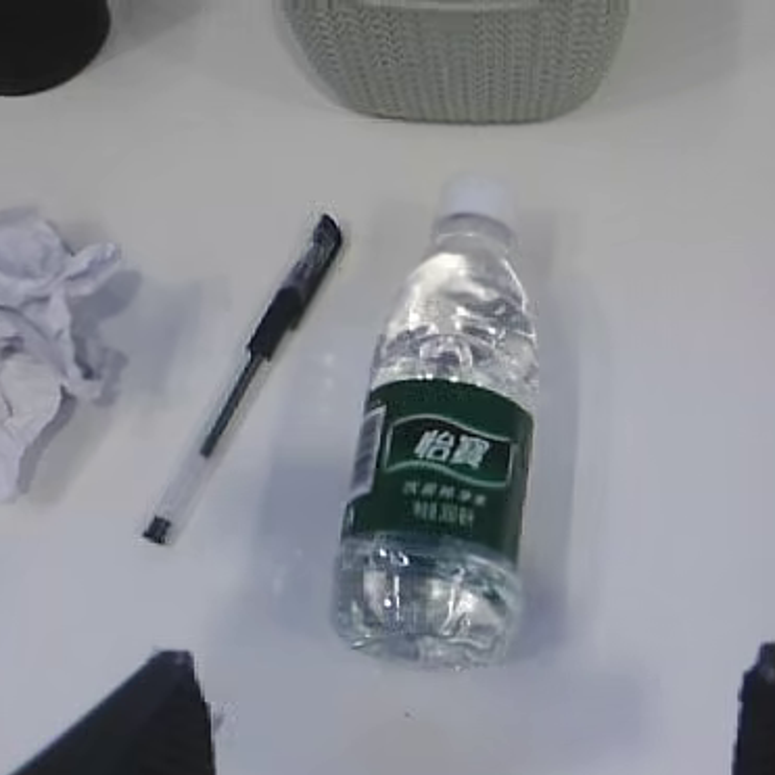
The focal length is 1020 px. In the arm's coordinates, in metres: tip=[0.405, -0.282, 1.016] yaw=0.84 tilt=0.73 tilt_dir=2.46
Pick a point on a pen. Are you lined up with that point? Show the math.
Pen: pixel (243, 379)
Going straight down, the gripper lands at: (489, 749)
Offset right in the image ≈ -0.092 m
Offset up in the image ≈ 0.140 m
Image right, in the arm's axes = (cos(yaw), sin(yaw)) = (cos(0.84), sin(0.84)) = (0.667, 0.745)
Image up, in the arm's axes = (-sin(yaw), cos(yaw)) = (-0.745, 0.667)
Move = offset right × image right + offset up × image up = -0.092 × (0.667, 0.745) + 0.140 × (-0.745, 0.667) = (-0.166, 0.025) m
New position = tip + move = (0.405, -0.282) + (-0.166, 0.025) = (0.239, -0.257) m
Distance to move = √((-0.166)² + 0.025²) = 0.168 m
Lined up (within 0.02 m)? 0.168 ≥ 0.02, so no
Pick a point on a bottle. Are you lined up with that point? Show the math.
Bottle: pixel (441, 468)
Going straight down, the gripper lands at: (489, 749)
Offset right in the image ≈ -0.012 m
Offset up in the image ≈ 0.083 m
Image right, in the arm's axes = (cos(yaw), sin(yaw)) = (cos(0.84), sin(0.84)) = (0.667, 0.745)
Image up, in the arm's axes = (-sin(yaw), cos(yaw)) = (-0.745, 0.667)
Move = offset right × image right + offset up × image up = -0.012 × (0.667, 0.745) + 0.083 × (-0.745, 0.667) = (-0.070, 0.046) m
New position = tip + move = (0.405, -0.282) + (-0.070, 0.046) = (0.335, -0.236) m
Distance to move = √((-0.070)² + 0.046²) = 0.084 m
Lined up (within 0.02 m)? 0.084 ≥ 0.02, so no
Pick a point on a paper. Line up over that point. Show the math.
Paper: pixel (9, 335)
Going straight down, the gripper lands at: (489, 749)
Offset right in the image ≈ -0.166 m
Offset up in the image ≈ 0.144 m
Image right, in the arm's axes = (cos(yaw), sin(yaw)) = (cos(0.84), sin(0.84)) = (0.667, 0.745)
Image up, in the arm's axes = (-sin(yaw), cos(yaw)) = (-0.745, 0.667)
Move = offset right × image right + offset up × image up = -0.166 × (0.667, 0.745) + 0.144 × (-0.745, 0.667) = (-0.218, -0.028) m
New position = tip + move = (0.405, -0.282) + (-0.218, -0.028) = (0.187, -0.310) m
Distance to move = √((-0.218)² + (-0.028)²) = 0.220 m
Lined up to begin with (within 0.02 m)? 0.220 ≥ 0.02, so no
